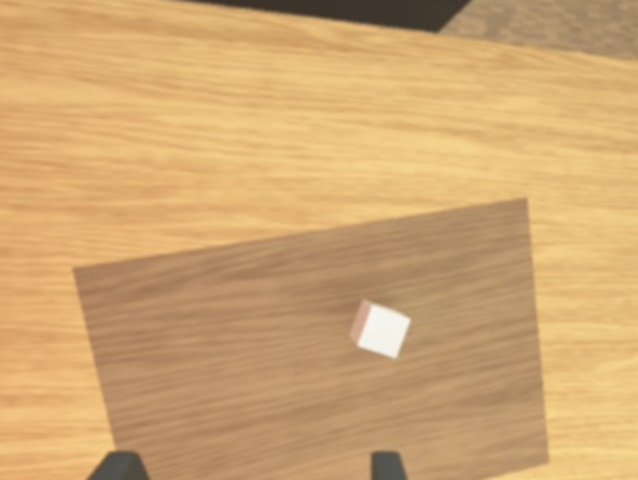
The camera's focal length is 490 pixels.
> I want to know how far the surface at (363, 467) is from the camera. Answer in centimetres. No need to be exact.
~40 centimetres
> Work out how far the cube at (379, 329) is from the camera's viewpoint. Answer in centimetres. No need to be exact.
~37 centimetres
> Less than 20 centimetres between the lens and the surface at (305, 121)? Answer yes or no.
no
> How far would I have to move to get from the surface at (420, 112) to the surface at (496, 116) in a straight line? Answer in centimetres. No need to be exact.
~7 centimetres
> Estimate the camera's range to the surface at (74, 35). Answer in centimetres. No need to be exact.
~36 centimetres
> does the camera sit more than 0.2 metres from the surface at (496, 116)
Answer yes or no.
yes
